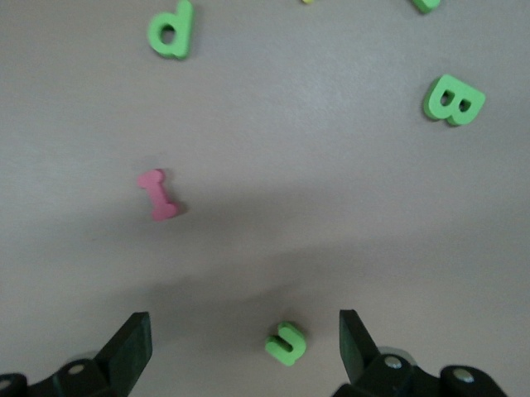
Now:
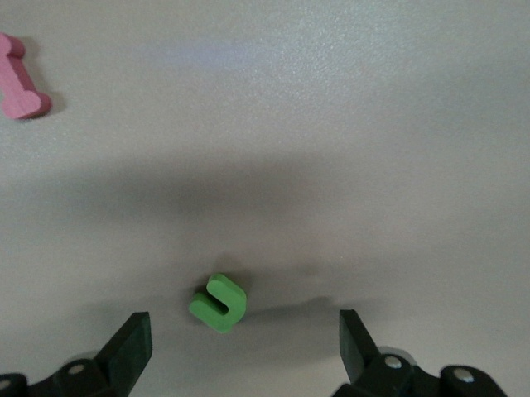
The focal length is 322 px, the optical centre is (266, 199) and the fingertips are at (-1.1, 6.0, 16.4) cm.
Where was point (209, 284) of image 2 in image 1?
[280, 330]
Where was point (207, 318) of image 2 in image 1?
[278, 354]
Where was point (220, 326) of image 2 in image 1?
[287, 360]
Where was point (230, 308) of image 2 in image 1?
[294, 347]
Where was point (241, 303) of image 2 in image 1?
[302, 344]
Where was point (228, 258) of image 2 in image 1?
[292, 311]
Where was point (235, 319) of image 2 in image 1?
[298, 355]
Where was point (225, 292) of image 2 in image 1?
[291, 335]
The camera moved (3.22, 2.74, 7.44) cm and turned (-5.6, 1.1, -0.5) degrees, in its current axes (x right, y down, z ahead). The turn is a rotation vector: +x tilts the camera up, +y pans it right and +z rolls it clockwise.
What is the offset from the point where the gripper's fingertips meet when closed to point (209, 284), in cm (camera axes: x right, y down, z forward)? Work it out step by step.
Same point in image 1: (280, 330)
Lens distortion: small
With the camera's turn undone = (280, 330) rotated by (5.6, -1.1, 0.5) degrees = (272, 295)
Disparity in x = 272 - 209 = 63 px
Pixels from centre = 272 - 266 = 6 px
Depth = (focal length * move right - pixels from centre * move ahead) / disparity = (322 * 3.22 - 6 * 7.44) / 63 = (1036.84 - 44.64) / 63 = 992.2 / 63 = 15.7 cm
Right of the camera = (x - centre x) * depth / focal length = (209 - 266) * 15.7 / 322 = -2.8 cm
Down from the camera = (y - centre y) * depth / focal length = (284 - 199) * 15.7 / 322 = 4.1 cm
Offset = (right, down, depth) - fingertips = (-2.8, 4.1, 15.7) - (-1.1, 6.0, 16.4) = (-1.7, -1.9, -0.7) cm
If I closed now, would that point be between the fingertips? no
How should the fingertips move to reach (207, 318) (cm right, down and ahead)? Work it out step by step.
Same point in image 1: (278, 354)
Lens distortion: small
With the camera's turn undone = (278, 354) rotated by (5.6, -1.1, 0.5) degrees = (270, 317)
Disparity in x = 270 - 207 = 63 px
Pixels from centre = 270 - 266 = 4 px
Depth = (focal length * move right - pixels from centre * move ahead) / disparity = (322 * 3.22 - 4 * 7.44) / 63 = (1036.84 - 29.76) / 63 = 1007.08 / 63 = 16.0 cm
Right of the camera = (x - centre x) * depth / focal length = (207 - 266) * 16.0 / 322 = -2.9 cm
Down from the camera = (y - centre y) * depth / focal length = (318 - 199) * 16.0 / 322 = 5.9 cm
Offset = (right, down, depth) - fingertips = (-2.9, 5.9, 16.0) - (-1.1, 6.0, 16.4) = (-1.8, -0.1, -0.4) cm
If I closed now, would that point be between the fingertips? yes
